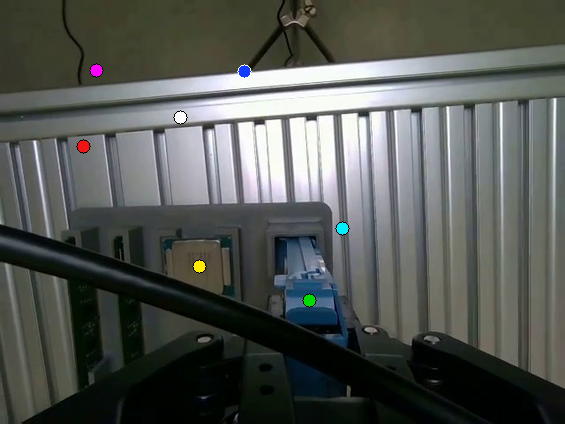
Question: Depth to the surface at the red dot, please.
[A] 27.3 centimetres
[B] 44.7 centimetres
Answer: A

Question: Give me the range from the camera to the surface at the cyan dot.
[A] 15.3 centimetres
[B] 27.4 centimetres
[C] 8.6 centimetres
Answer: B

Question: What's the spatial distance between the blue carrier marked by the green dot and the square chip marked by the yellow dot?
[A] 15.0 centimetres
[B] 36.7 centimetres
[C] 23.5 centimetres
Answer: A

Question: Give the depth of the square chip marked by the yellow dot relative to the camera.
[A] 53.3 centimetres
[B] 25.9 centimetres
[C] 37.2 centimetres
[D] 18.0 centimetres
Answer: B

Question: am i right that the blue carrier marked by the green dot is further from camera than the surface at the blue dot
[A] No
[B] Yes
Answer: A

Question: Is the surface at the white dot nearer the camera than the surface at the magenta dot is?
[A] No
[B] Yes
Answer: B

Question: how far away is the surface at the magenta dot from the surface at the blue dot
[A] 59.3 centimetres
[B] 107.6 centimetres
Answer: B

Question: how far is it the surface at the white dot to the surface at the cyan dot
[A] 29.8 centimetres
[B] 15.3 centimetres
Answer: B

